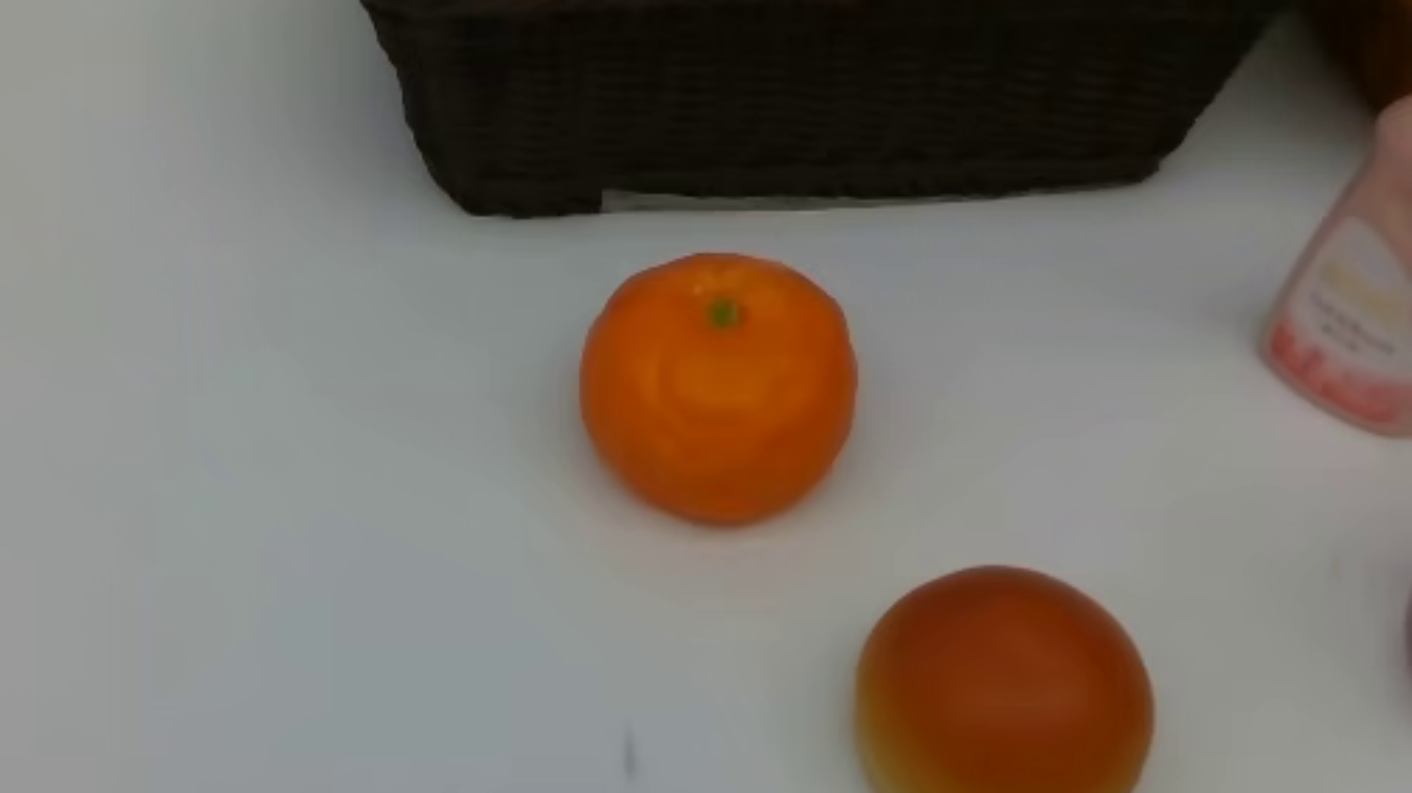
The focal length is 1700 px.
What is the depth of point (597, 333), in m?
0.431
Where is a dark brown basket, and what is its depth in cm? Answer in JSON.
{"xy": [710, 26], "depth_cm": 44.2}
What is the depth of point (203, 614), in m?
0.416
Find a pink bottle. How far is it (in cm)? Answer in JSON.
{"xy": [1340, 327], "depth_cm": 44.0}
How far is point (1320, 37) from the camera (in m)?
0.555
